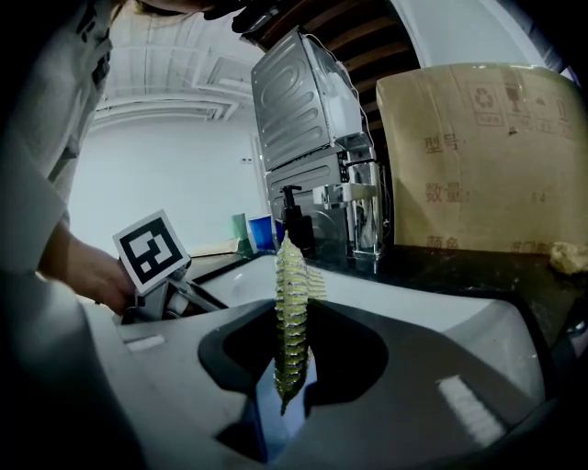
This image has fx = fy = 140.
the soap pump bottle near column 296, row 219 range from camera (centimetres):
29
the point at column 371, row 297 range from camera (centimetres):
17
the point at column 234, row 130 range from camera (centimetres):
195
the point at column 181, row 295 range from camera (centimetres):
12
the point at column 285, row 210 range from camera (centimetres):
29
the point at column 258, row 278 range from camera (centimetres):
31
